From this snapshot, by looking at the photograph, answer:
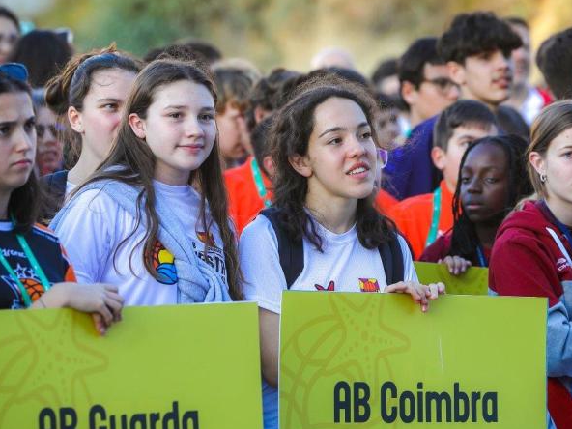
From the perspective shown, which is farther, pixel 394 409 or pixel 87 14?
pixel 87 14

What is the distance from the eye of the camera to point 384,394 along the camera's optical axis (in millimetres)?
8251

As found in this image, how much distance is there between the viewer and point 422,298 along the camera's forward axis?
835 centimetres

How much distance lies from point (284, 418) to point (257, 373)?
277 mm

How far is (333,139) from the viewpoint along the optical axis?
30.9 feet

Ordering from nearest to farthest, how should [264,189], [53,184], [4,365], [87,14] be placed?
1. [4,365]
2. [53,184]
3. [264,189]
4. [87,14]

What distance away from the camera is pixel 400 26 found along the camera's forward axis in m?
56.0

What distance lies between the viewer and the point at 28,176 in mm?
7790

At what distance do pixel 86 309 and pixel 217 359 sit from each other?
620mm

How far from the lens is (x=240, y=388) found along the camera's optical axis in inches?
301

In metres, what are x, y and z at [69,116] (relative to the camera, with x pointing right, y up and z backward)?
(-1.02, 0.46, -10.95)

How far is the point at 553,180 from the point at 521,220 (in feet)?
1.34

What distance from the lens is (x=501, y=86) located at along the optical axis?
1596cm

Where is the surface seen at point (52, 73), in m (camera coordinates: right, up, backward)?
(-1.54, 0.93, -15.33)

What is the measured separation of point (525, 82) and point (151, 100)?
13017 mm

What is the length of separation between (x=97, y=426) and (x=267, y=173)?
5775mm

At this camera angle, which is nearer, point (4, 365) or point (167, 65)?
point (4, 365)

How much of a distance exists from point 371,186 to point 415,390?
1177mm

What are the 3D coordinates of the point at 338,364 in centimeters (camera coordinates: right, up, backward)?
(18, -53, -813)

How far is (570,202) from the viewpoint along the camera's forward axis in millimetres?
10349

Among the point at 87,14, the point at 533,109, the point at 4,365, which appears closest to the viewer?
the point at 4,365

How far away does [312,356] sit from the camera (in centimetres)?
805

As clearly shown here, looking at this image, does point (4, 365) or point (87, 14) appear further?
point (87, 14)
